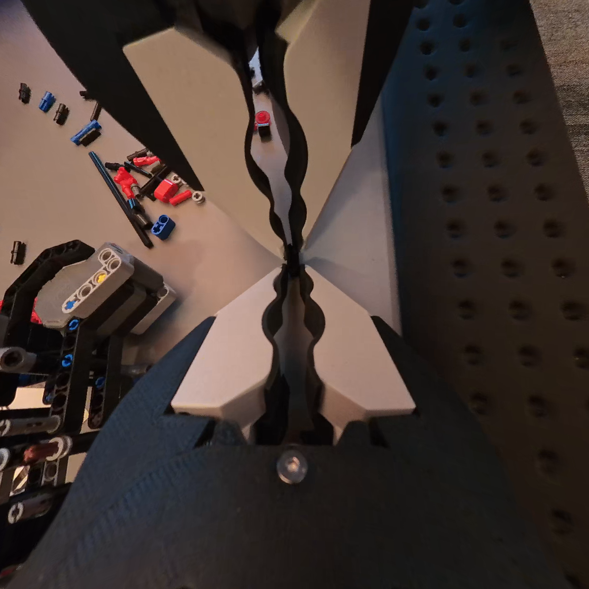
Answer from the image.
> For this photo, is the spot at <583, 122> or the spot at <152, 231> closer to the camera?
the spot at <152, 231>
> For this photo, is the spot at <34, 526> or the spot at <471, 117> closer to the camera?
the spot at <34, 526>
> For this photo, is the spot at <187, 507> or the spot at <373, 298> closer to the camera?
the spot at <187, 507>
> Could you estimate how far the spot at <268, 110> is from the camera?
18.5 centimeters
